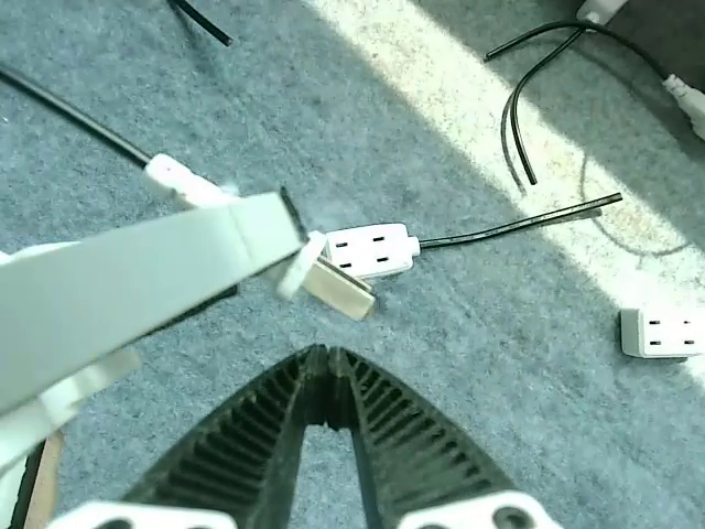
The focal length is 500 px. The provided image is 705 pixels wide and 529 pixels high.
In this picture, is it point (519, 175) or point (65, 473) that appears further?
point (519, 175)

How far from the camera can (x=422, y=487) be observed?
81mm

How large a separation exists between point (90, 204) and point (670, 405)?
371 mm

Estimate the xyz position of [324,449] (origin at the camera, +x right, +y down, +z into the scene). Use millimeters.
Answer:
(-23, 105, 285)

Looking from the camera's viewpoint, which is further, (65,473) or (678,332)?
(678,332)

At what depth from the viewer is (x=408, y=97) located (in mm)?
318

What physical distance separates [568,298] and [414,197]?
0.12 m

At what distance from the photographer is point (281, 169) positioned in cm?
30.3

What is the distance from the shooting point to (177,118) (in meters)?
0.30

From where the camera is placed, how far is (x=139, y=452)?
0.901 ft

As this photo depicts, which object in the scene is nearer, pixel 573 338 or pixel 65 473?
pixel 65 473

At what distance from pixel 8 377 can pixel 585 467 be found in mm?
310

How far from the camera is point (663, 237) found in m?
0.33

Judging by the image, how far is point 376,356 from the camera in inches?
11.57

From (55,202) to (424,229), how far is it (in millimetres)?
216

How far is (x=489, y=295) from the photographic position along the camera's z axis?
12.10 inches

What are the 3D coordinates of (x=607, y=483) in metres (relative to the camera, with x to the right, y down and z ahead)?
(0.145, 0.131, 0.299)

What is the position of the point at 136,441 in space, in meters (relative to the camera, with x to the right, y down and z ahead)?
(-0.126, 0.097, 0.275)

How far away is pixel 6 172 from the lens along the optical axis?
0.28m

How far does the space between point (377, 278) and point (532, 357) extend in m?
0.11

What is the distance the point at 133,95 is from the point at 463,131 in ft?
0.67

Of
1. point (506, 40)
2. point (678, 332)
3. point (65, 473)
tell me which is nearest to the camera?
point (65, 473)

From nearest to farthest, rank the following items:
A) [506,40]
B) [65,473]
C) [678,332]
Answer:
[65,473] < [678,332] < [506,40]
